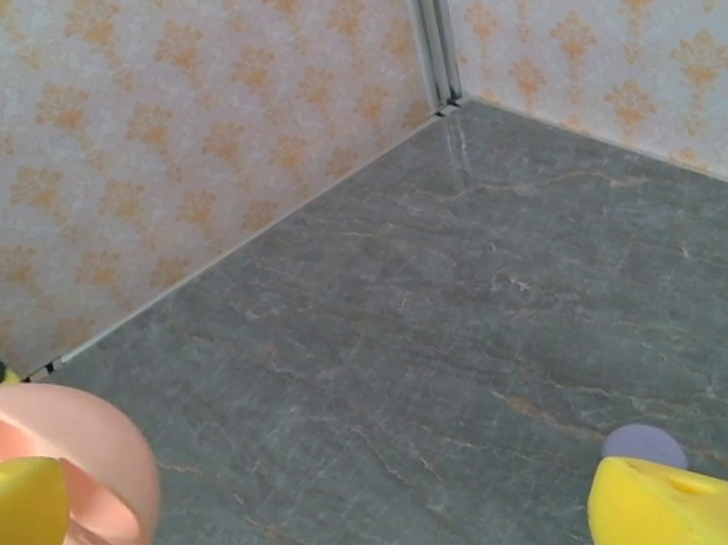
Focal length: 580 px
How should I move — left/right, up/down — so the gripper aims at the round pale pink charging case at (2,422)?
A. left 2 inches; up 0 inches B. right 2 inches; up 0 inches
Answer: A
